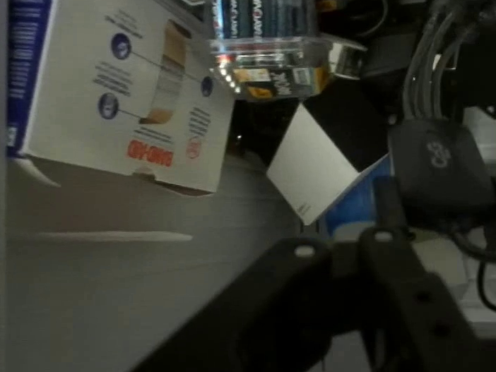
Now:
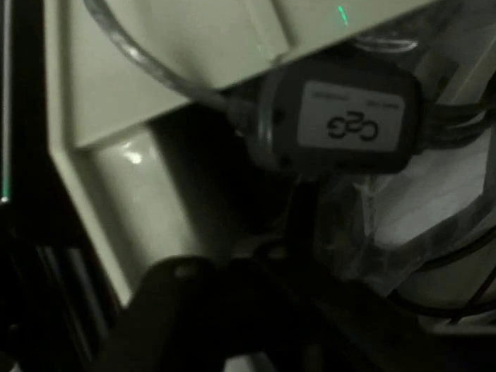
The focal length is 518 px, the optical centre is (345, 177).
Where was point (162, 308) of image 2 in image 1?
on the gripper
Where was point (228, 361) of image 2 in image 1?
on the gripper
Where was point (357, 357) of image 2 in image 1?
on the gripper
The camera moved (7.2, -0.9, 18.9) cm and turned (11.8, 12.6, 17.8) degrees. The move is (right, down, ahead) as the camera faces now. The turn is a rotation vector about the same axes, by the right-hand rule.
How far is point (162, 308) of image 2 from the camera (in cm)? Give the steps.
Match in image 1: it moves with the camera, so can't triangulate
Depth ≈ 9.6 cm
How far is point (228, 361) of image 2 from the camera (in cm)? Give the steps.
Match in image 1: it moves with the camera, so can't triangulate
Depth ≈ 11.5 cm
